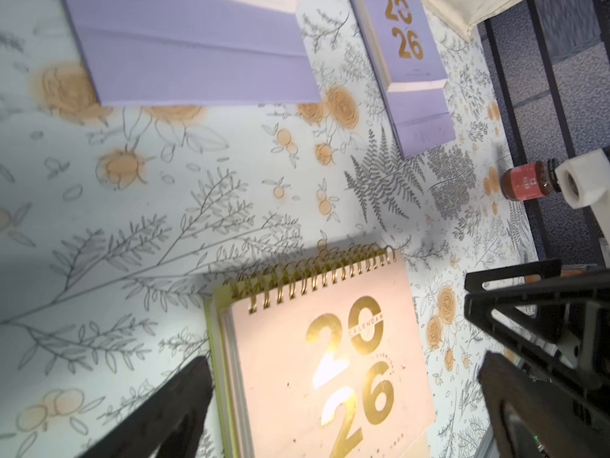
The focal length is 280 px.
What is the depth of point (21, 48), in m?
0.129
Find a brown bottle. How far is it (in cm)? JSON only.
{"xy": [528, 181], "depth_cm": 49.4}
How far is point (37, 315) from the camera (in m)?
0.118
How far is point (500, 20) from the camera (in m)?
0.636
